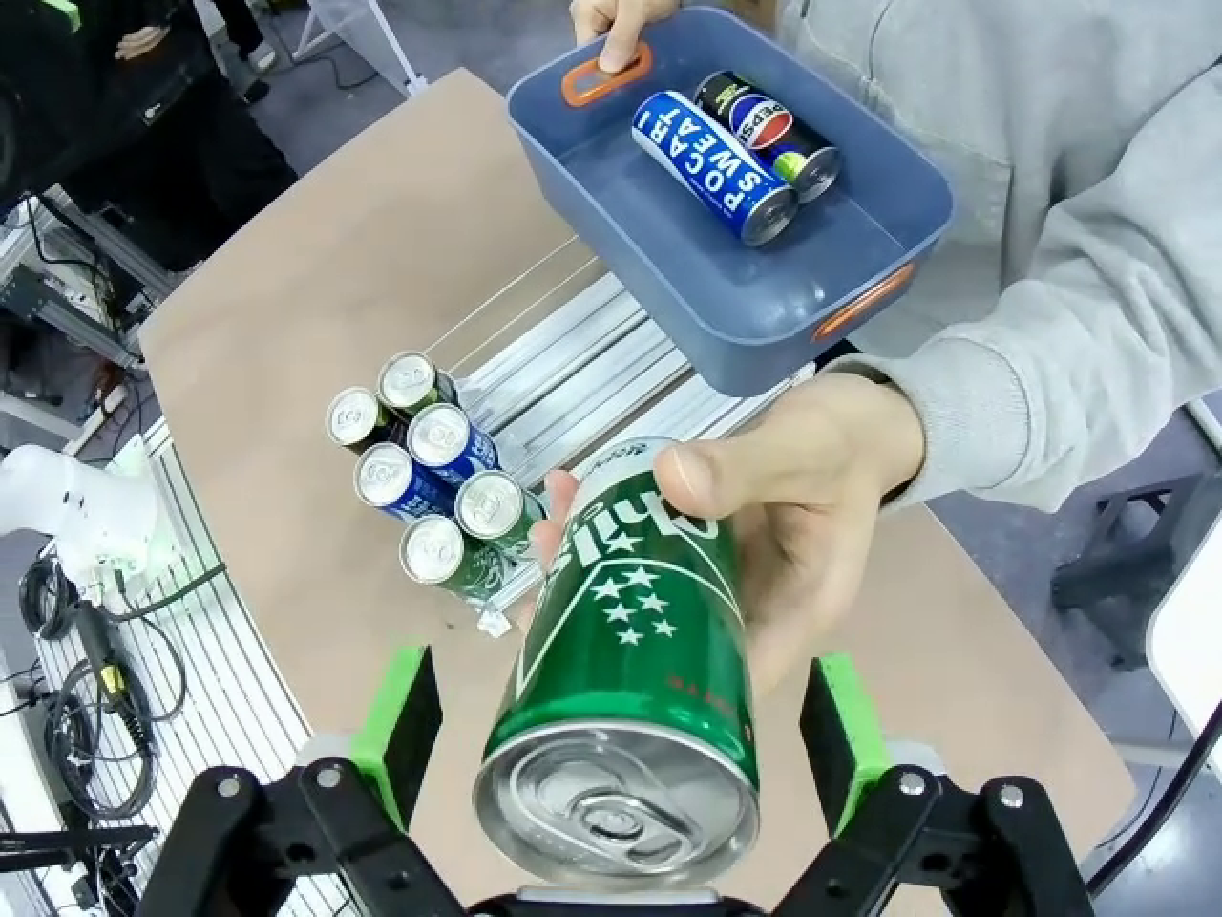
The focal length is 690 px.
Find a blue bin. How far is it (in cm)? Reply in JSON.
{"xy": [749, 314], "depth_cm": 44.8}
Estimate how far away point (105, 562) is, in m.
0.788
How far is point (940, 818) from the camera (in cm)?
8.6
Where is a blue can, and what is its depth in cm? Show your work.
Location: (447, 444)
Edges: (430, 471), (473, 425)
Apparent span = √((473 - 430)² + (471 - 425)²) = 63 px
Physical span ≈ 4.8 cm
Distance = focal length × physical span / apparent span = 690 × 4.8 / 63 = 52.6 cm
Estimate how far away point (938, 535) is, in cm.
57.8
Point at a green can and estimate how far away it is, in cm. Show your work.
Location: (440, 554)
Edges: (436, 585), (466, 538)
Apparent span = √((466 - 436)² + (585 - 538)²) = 56 px
Physical span ≈ 4.1 cm
Distance = focal length × physical span / apparent span = 690 × 4.1 / 56 = 50.5 cm
